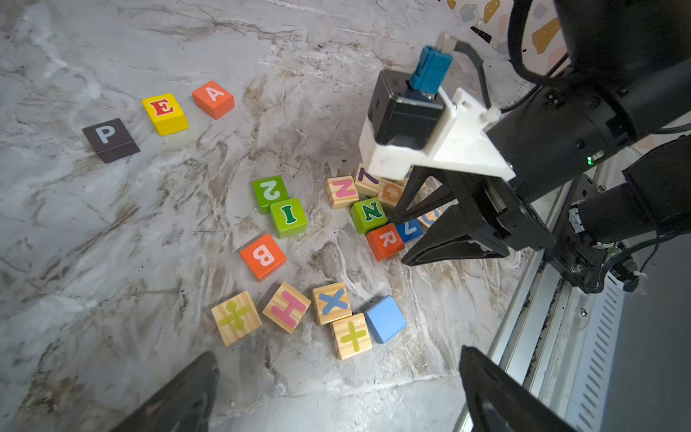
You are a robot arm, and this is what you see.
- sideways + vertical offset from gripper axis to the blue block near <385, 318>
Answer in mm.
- right by 40 millimetres, down by 85 millimetres
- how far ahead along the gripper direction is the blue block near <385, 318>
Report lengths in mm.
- approximately 100 millimetres
